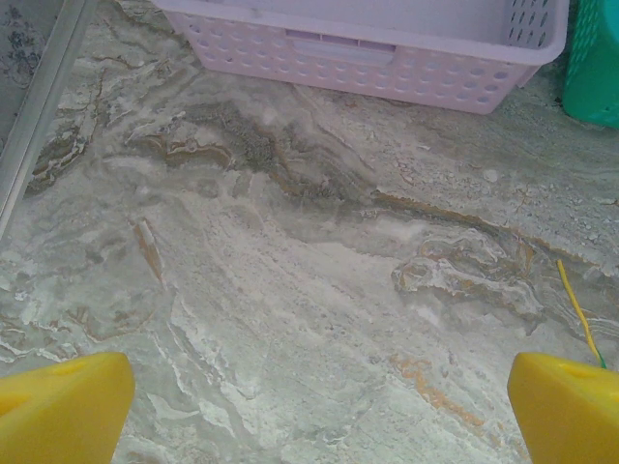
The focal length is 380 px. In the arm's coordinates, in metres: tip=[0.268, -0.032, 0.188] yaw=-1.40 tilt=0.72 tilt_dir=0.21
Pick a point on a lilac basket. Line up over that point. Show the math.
Lilac basket: pixel (368, 58)
Where the gripper would land: (328, 351)
Offset right in the image ≈ 0.028 m
Offset up in the image ≈ 0.185 m
Image right, in the arm's axes = (cos(yaw), sin(yaw)) = (cos(-1.40), sin(-1.40)) = (0.170, -0.985)
Image up, in the arm's axes = (-sin(yaw), cos(yaw)) = (0.985, 0.170)
Move = offset right · image right + offset up · image up = 0.028 · (0.170, -0.985) + 0.185 · (0.985, 0.170) = (0.187, 0.004) m
Goal = tip + move = (0.268, -0.032) + (0.187, 0.004) = (0.455, -0.028) m
Length of the move = √(0.187² + 0.004²) = 0.187 m
Lined up before the move (within 0.02 m)? 0.187 ≥ 0.02, so no
